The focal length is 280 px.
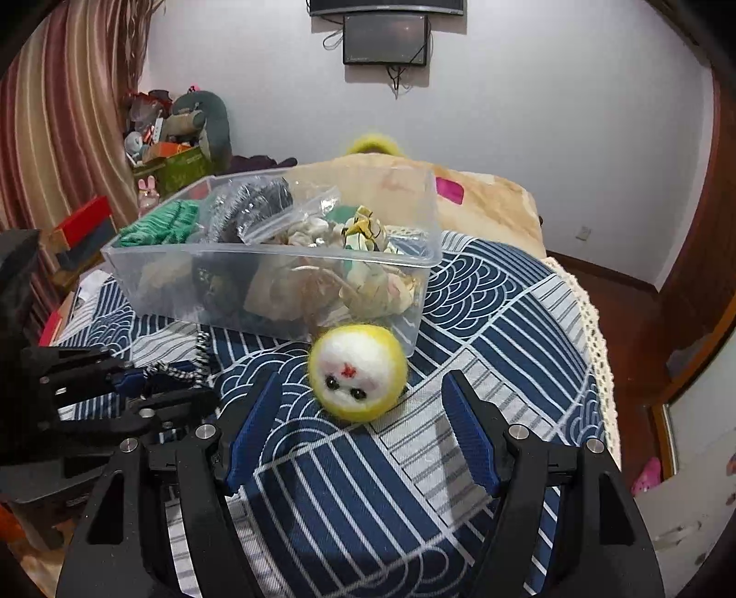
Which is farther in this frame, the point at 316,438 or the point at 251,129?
the point at 251,129

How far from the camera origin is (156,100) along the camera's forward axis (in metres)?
1.11

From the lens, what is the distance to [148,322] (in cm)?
20.5

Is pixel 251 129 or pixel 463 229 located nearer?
pixel 463 229

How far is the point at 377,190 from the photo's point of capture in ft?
0.85

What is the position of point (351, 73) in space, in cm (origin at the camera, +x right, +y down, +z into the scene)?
(-4.4, -115.4, 106.9)

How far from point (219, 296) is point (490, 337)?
170 mm

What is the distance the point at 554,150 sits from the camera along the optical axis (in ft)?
3.41

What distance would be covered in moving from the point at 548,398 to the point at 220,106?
187.4 centimetres

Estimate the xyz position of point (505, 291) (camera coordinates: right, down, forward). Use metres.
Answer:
(0.100, -0.010, 0.179)

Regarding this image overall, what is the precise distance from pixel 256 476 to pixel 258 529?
0.03m

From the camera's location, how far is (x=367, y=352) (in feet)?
0.40

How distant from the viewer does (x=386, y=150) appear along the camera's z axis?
4.279ft

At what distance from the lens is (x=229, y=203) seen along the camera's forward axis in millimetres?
146

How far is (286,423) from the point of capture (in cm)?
13.8

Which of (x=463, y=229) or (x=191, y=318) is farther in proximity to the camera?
(x=463, y=229)

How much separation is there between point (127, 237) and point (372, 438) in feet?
0.74

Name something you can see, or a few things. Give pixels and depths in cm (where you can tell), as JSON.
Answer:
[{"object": "clear plastic bin", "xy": [275, 263]}, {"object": "blanket-covered bed", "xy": [482, 201], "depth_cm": 62.0}, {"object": "blue patterned cloth", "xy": [482, 323], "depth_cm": 16.6}]
